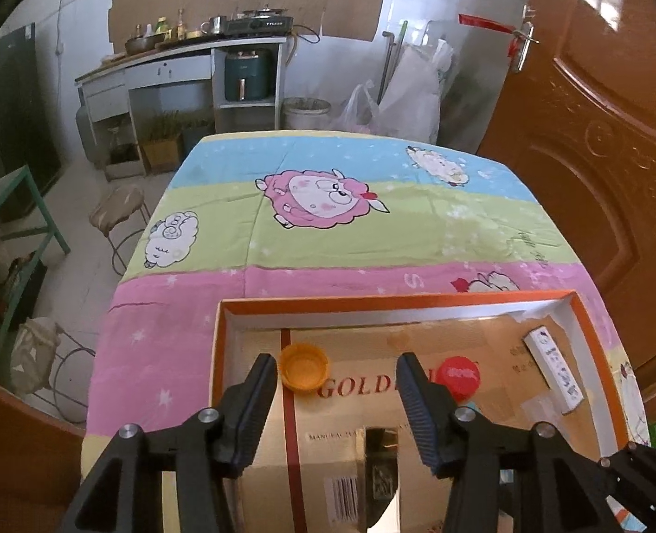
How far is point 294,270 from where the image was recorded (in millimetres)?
220

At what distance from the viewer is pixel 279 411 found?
0.145 meters

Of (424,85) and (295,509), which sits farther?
(424,85)

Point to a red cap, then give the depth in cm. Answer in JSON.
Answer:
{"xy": [459, 375], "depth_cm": 15.5}

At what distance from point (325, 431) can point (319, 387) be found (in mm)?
26

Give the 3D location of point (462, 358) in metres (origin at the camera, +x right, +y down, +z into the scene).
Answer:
(0.088, 0.059, 0.164)

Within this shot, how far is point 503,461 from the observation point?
0.056 metres

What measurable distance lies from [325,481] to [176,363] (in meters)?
0.116

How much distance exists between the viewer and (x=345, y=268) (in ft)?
0.743

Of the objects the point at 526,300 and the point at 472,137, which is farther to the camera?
the point at 472,137

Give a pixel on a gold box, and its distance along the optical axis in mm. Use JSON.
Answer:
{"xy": [381, 481], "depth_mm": 105}

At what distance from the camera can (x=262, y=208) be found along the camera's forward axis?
0.880 feet

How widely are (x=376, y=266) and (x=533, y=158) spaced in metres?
0.716

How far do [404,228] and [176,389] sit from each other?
0.770 feet

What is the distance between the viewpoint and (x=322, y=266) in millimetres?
226

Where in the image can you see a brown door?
(620, 147)

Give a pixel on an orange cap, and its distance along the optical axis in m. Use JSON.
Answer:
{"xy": [303, 369], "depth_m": 0.156}

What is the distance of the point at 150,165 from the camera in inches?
55.12

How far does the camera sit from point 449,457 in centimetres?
6.0

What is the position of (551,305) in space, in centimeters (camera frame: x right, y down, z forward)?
(20.5, 3.2, 20.1)

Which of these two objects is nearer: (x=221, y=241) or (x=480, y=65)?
(x=221, y=241)
